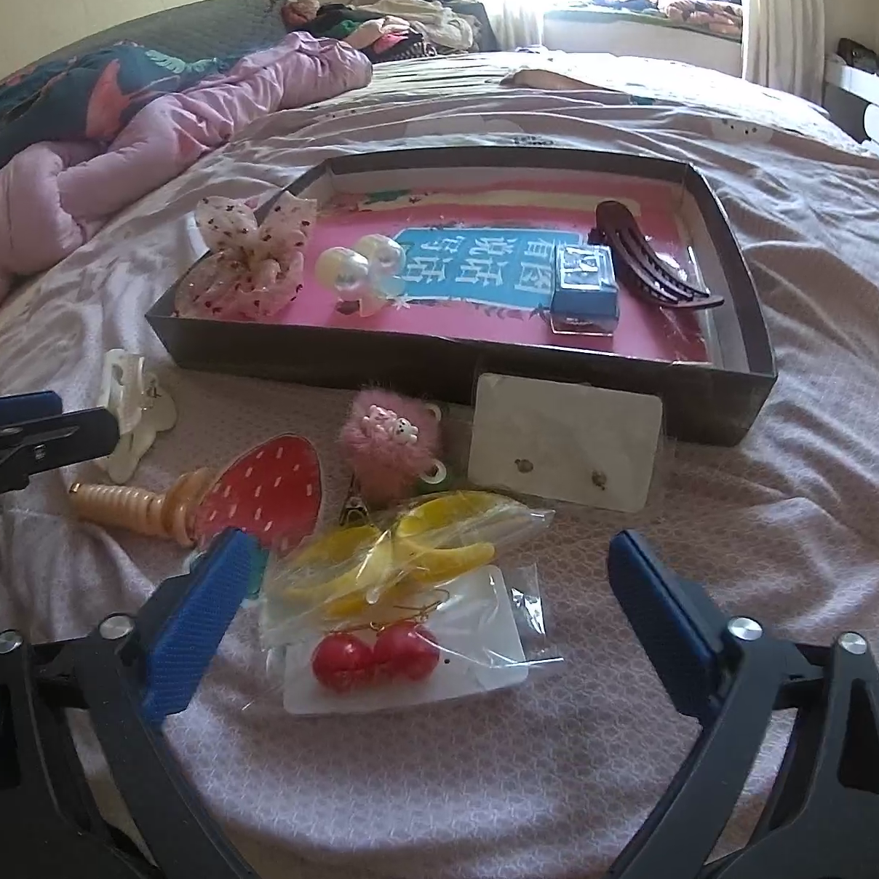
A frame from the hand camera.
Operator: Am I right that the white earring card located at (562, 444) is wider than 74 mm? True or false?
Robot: False.
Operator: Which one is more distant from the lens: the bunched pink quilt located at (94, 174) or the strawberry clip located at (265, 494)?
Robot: The bunched pink quilt.
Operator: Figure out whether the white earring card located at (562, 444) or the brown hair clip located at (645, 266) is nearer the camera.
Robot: The white earring card.
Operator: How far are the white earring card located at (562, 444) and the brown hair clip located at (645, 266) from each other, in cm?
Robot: 13.4 cm.
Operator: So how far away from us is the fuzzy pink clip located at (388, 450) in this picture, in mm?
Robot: 141 mm.
